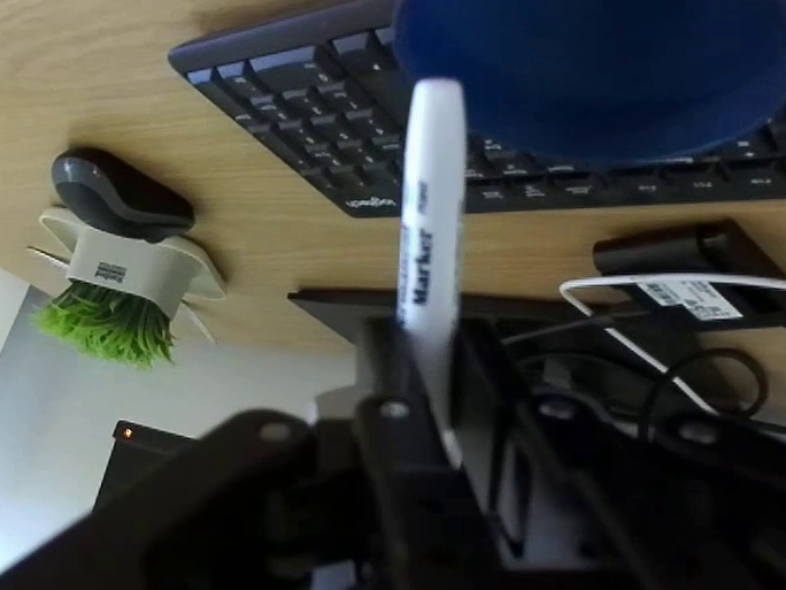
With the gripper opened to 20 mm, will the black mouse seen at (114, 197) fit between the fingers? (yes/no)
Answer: no
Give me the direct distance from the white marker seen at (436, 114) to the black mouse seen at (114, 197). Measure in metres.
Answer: about 0.392 m
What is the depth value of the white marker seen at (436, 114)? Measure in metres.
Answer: about 0.156 m
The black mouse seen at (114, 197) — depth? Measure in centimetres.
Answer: about 52.4 cm
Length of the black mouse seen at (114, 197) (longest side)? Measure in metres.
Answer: about 0.092 m
